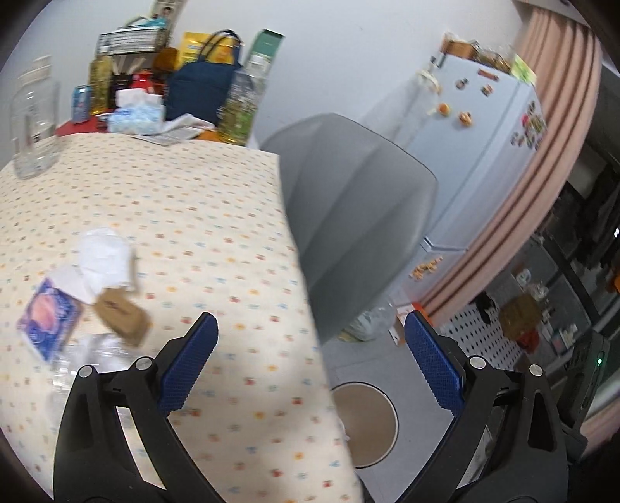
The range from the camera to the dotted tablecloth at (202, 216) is thirty centimetres.
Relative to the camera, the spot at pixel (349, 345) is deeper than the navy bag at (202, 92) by sixty-three centimetres.
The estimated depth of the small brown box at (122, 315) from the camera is fourteen centimetres.
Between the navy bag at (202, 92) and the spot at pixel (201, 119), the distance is eight centimetres.
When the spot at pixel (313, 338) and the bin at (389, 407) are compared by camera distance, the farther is the bin at (389, 407).
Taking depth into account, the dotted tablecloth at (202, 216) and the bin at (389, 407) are sixty-three centimetres apart.
